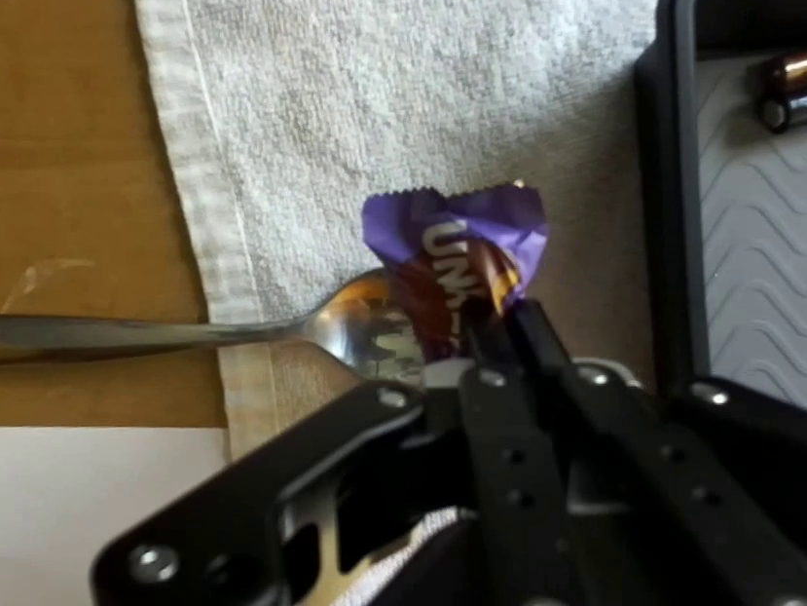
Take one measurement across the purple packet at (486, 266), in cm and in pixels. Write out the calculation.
Physical size ≈ 3.6 cm
Endpoints: (390, 279), (540, 259)
Size in the image = √((540 − 390)² + (279 − 259)²) = 151 px
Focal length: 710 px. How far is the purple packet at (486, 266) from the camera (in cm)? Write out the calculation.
Depth = focal length × physical size ÷ size in the image = 710 × 3.6 ÷ 151 = 16.9 cm
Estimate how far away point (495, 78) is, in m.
0.223
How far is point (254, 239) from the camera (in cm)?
22.1
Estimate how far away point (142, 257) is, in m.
0.222
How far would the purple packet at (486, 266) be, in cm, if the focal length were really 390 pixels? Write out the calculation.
Depth = focal length × physical size ÷ size in the image = 390 × 3.6 ÷ 151 = 9.3 cm
